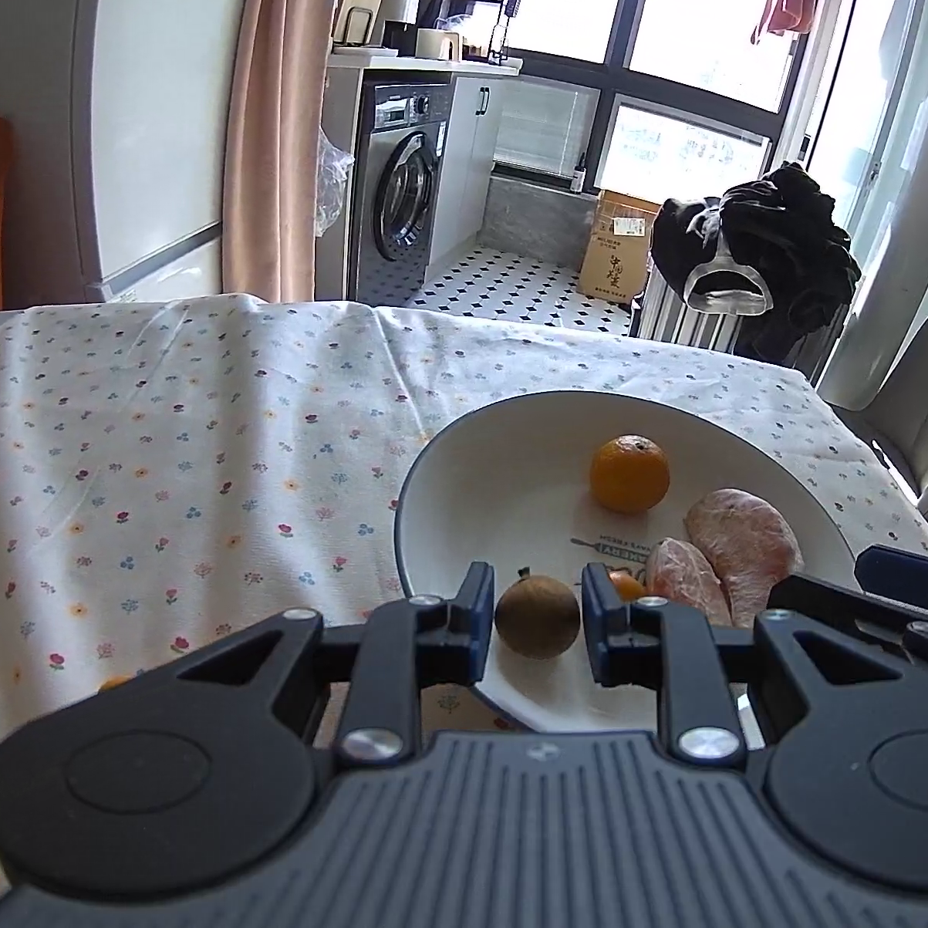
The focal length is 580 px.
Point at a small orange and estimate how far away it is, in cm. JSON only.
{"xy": [630, 477], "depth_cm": 27.0}
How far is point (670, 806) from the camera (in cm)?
4.9
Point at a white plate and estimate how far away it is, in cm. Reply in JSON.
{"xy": [497, 490], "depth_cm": 26.2}
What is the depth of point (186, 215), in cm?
82.8
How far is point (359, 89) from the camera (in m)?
1.221
